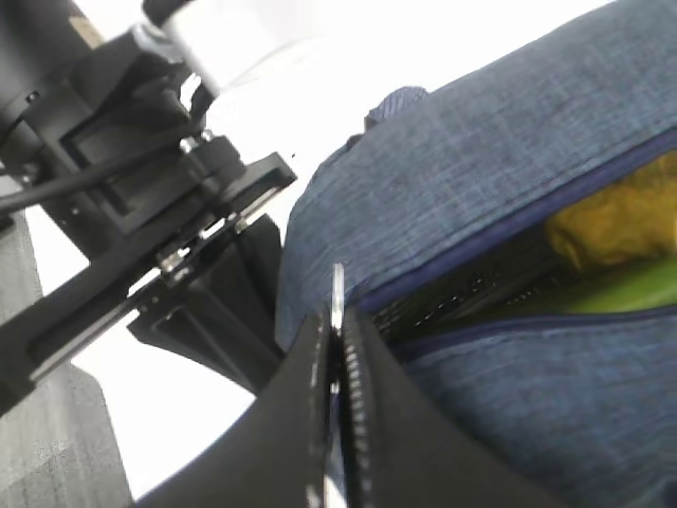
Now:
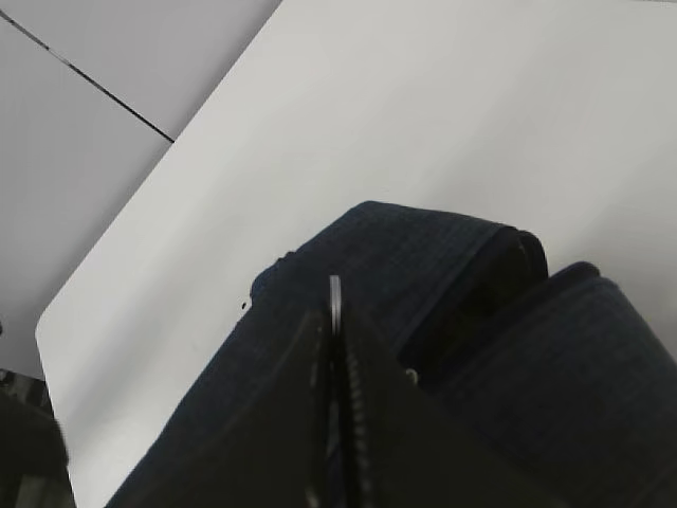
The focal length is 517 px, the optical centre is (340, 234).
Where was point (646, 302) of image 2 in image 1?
out of view
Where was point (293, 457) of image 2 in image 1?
on the gripper
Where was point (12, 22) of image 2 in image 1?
out of view
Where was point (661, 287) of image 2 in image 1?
out of view
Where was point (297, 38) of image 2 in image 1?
out of view
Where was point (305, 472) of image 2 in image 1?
on the gripper
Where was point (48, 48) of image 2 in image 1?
out of view
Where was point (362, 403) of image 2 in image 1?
on the gripper
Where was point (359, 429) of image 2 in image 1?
on the gripper
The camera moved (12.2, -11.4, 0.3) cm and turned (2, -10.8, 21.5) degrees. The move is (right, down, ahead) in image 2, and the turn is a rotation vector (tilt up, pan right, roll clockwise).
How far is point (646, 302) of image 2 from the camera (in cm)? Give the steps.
Match in image 1: out of view, so can't triangulate
Estimated depth ≈ 28.6 cm
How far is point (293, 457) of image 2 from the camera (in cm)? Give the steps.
Match in image 1: it moves with the camera, so can't triangulate
Estimated depth ≈ 6.5 cm
